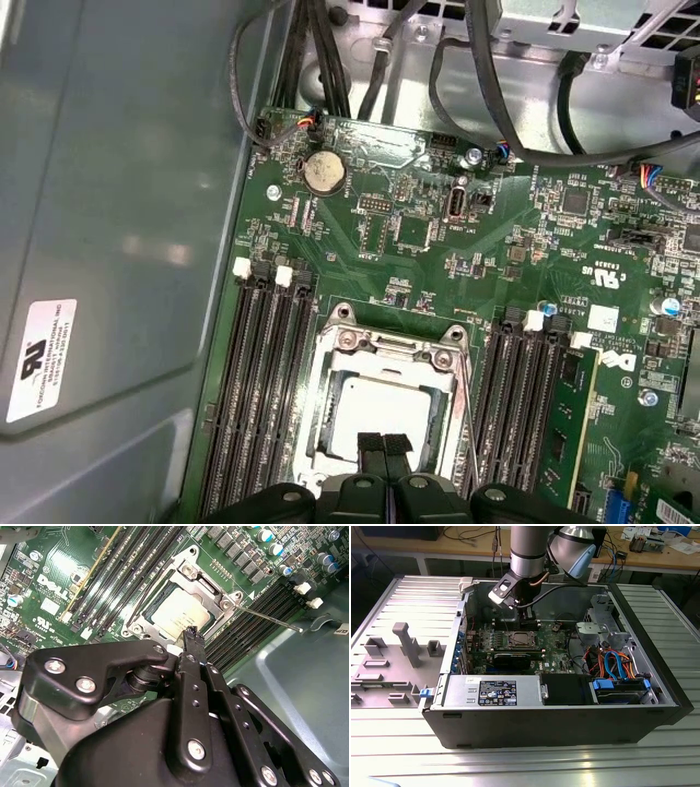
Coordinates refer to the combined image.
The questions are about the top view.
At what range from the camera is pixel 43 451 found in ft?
0.385

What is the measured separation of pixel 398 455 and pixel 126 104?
0.429 ft

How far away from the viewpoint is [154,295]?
6.31 inches

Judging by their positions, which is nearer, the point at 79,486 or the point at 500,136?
the point at 79,486

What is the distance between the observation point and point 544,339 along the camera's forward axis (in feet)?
0.650

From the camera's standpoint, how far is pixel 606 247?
20.6 cm

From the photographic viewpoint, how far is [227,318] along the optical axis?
0.719ft

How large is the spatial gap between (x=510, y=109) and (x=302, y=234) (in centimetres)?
12.7

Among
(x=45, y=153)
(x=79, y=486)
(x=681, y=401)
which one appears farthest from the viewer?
(x=681, y=401)

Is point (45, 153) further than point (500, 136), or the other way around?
point (500, 136)

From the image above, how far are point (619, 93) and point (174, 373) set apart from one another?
259 millimetres

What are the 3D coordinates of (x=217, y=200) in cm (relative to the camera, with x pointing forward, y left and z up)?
(20.1, 6.1, 3.2)

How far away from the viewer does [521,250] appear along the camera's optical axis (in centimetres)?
20.7

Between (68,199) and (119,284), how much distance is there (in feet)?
0.120

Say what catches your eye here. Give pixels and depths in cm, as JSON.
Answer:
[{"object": "cpu cover", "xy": [319, 383], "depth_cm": 21.2}]

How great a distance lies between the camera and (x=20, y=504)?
113 mm

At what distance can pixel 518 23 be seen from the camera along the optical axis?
13.5 cm

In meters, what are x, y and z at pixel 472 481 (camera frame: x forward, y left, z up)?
(0.205, -0.059, -0.103)
